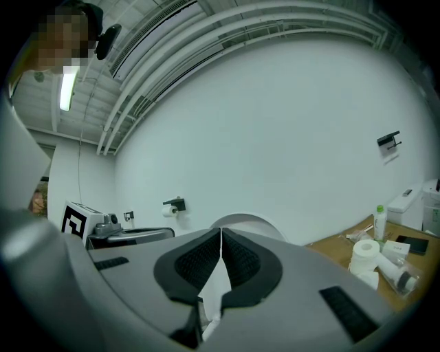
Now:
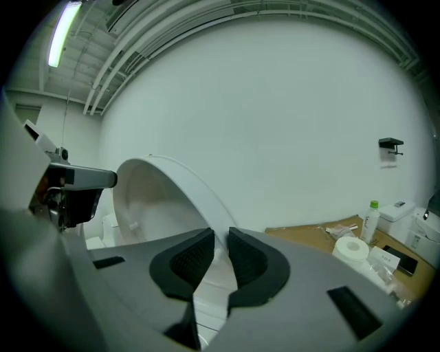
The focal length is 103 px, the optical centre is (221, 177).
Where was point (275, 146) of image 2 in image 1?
[291, 177]
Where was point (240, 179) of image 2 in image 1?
[267, 210]
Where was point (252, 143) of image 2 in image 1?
[272, 178]
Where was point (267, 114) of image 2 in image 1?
[279, 150]
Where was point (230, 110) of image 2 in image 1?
[247, 150]
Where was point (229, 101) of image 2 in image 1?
[244, 142]
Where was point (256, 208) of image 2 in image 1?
[284, 232]
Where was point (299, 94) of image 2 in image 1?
[302, 124]
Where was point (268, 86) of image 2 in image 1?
[274, 122]
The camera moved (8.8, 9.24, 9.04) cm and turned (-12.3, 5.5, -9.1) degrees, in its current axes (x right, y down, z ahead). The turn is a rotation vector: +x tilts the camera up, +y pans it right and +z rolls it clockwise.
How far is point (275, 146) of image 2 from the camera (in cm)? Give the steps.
In image 1: (291, 177)
Lens distortion: too large to triangulate
Depth by eye: about 45.1 cm
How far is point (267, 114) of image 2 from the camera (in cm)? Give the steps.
In image 1: (279, 150)
Lens distortion: too large to triangulate
Depth by eye: about 45.0 cm
